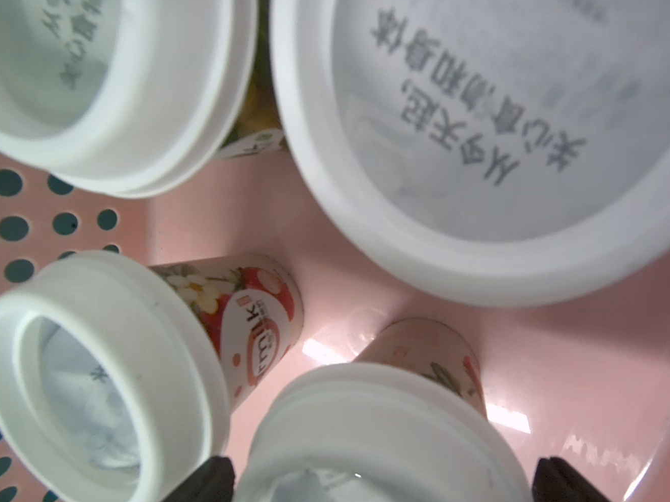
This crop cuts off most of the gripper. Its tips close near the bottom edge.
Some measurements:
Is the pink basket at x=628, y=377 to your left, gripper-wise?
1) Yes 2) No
2
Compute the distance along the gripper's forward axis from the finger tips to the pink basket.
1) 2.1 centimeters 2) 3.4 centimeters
2
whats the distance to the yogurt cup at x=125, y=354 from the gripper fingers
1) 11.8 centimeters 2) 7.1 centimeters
2
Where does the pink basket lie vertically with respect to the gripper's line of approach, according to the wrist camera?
Up: 0.6 centimeters
